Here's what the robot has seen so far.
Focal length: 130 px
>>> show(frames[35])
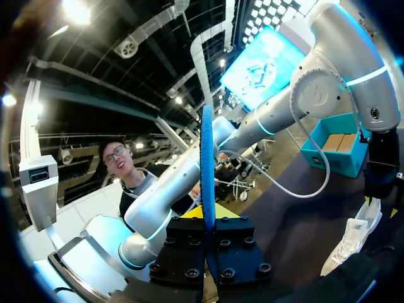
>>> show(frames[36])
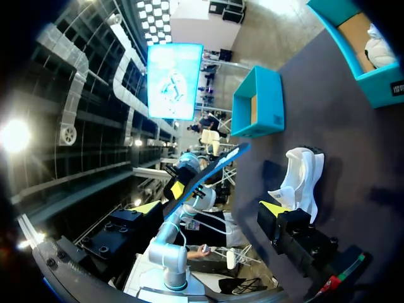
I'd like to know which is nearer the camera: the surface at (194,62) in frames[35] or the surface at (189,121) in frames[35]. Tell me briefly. The surface at (194,62) in frames[35] is nearer the lens.
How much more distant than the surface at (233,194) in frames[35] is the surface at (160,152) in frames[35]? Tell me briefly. 3.79 m farther.
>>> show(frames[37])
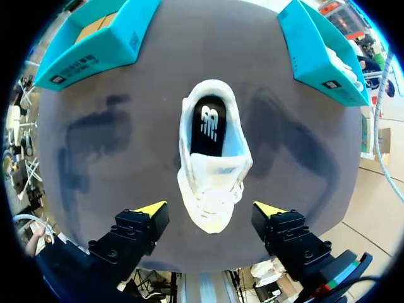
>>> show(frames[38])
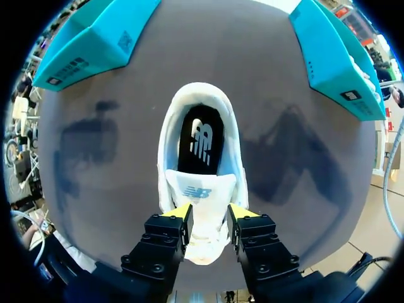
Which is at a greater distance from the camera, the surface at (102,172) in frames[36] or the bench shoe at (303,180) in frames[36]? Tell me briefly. The surface at (102,172) in frames[36] sits farther back.
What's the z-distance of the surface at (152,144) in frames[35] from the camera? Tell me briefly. Approximately 6.55 m.
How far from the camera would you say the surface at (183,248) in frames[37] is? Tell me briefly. The depth is 0.31 m.
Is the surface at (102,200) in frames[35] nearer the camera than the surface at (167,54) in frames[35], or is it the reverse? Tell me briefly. Going with the surface at (102,200) in frames[35].
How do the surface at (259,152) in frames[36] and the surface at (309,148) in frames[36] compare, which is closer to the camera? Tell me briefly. The surface at (309,148) in frames[36] is nearer.
